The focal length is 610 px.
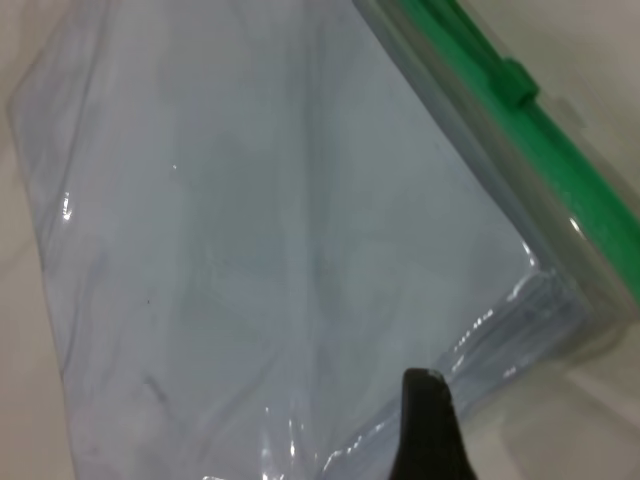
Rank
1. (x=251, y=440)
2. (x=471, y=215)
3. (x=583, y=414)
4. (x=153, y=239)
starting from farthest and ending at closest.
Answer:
(x=153, y=239) > (x=251, y=440) > (x=471, y=215) > (x=583, y=414)

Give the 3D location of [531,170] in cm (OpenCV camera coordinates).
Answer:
(5.7, -2.0, 16.0)

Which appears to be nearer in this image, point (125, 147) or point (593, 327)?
point (593, 327)

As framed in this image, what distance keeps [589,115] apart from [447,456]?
0.316 feet

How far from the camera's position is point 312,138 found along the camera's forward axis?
21.8cm

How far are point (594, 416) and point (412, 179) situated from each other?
0.273 ft

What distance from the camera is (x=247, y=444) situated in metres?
0.22

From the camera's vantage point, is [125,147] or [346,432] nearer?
[346,432]

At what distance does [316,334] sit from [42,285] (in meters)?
0.20

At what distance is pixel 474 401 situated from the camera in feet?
0.54

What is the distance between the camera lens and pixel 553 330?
0.506 feet

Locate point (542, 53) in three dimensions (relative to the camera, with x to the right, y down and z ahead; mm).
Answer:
(59, -50, 159)

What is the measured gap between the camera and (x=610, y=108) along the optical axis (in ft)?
0.48

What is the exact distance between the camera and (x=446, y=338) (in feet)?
0.57

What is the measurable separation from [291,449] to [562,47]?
14.6cm

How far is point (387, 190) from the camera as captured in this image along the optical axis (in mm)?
192

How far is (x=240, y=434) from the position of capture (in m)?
0.22

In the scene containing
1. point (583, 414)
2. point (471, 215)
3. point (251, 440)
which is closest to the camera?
point (583, 414)

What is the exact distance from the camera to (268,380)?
215 mm

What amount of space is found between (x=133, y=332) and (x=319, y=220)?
0.378 feet

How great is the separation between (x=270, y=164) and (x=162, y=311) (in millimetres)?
82

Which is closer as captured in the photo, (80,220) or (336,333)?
(336,333)

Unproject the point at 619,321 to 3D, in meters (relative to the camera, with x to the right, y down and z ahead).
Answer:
(0.072, 0.018, 0.145)
